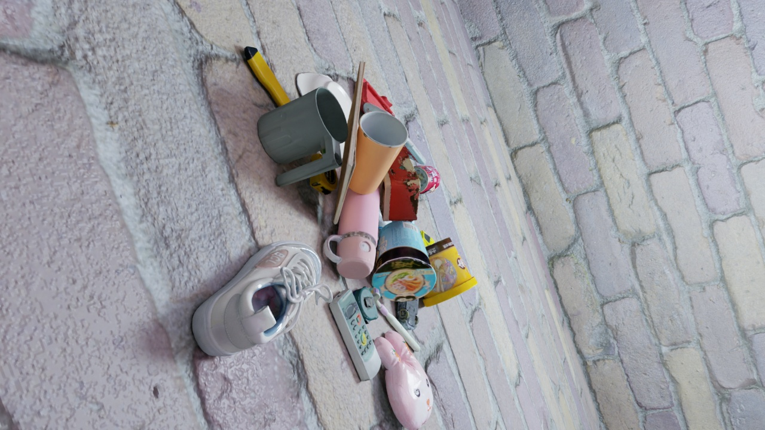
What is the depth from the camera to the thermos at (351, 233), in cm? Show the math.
Opposite edges: (357, 193), (346, 278)
Real size across the line of sight: about 14.1 cm
Size in pixels = sqrt((357 - 346)^2 + (278 - 193)^2) = 86 px
Focal length: about 550 px
Distance from the camera = focal length * real size / size in pixels = 550 * 14.1 / 86 = 90.2 cm
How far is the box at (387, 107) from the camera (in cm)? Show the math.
Opposite edges: (362, 86), (426, 160)
Real size across the line of sight: about 21.3 cm
Size in pixels = sqrt((426 - 362)^2 + (160 - 86)^2) = 98 px
Distance from the camera = focal length * real size / size in pixels = 550 * 21.3 / 98 = 119.5 cm
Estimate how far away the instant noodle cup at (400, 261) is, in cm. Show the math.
Opposite edges: (403, 221), (403, 301)
Real size across the line of sight: about 14.5 cm
Size in pixels = 301 - 221 = 80 px
Distance from the camera = focal length * real size / size in pixels = 550 * 14.5 / 80 = 99.7 cm
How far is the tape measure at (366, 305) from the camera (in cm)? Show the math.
Opposite edges: (360, 288), (374, 320)
Real size across the line of sight: about 5.5 cm
Size in pixels = sqrt((374 - 360)^2 + (320 - 288)^2) = 35 px
Distance from the camera = focal length * real size / size in pixels = 550 * 5.5 / 35 = 86.4 cm
